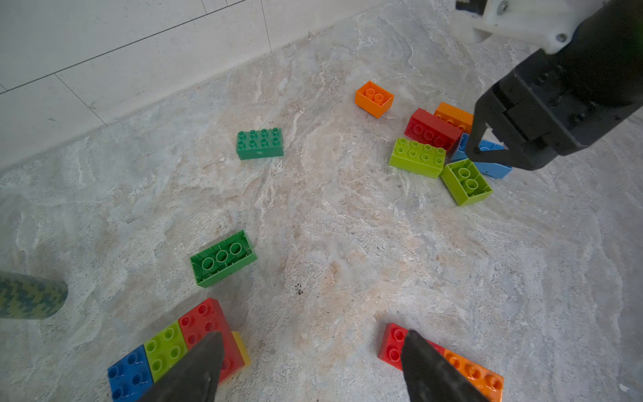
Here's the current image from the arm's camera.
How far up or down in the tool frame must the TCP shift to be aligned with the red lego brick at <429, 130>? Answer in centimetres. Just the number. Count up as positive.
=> +4.3
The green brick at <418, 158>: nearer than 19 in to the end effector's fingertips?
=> yes
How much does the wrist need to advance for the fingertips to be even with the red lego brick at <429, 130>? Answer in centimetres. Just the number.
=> 23.8
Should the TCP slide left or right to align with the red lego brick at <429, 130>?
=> right
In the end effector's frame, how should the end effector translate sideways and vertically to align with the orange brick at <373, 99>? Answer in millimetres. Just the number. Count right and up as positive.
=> [+91, +74]
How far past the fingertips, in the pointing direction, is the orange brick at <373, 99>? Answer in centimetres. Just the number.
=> 30.4
